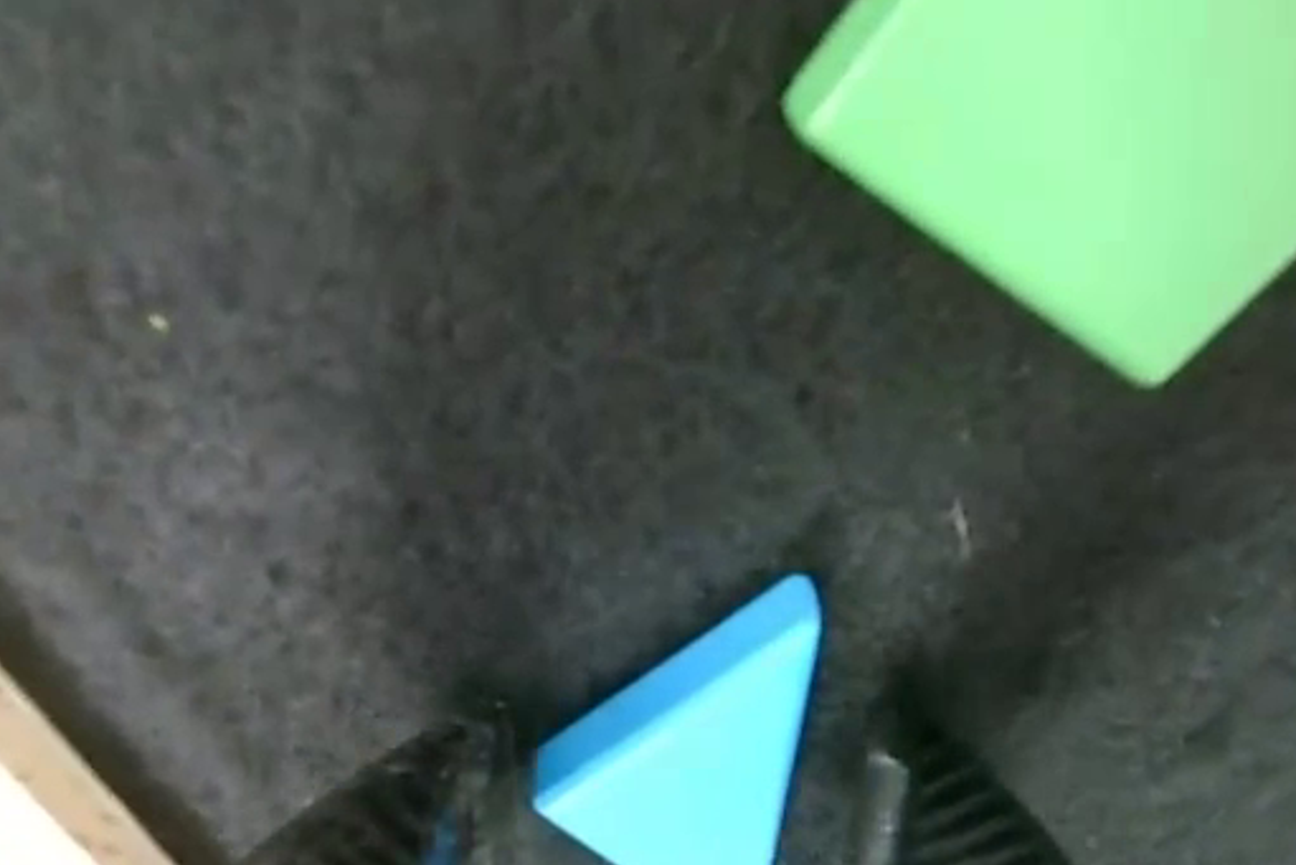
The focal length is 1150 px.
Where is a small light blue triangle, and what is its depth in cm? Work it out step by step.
Location: (706, 747)
Opposite edges: (575, 722), (794, 768)
Size in pixels = √((794 - 575)² + (768 - 722)²) = 224 px
Real size ≈ 2.2 cm
Depth = focal length × real size / size in pixels = 1150 × 2.2 / 224 = 11.3 cm
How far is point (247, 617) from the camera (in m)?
0.108
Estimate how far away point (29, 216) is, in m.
0.084
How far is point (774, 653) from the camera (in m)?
0.104
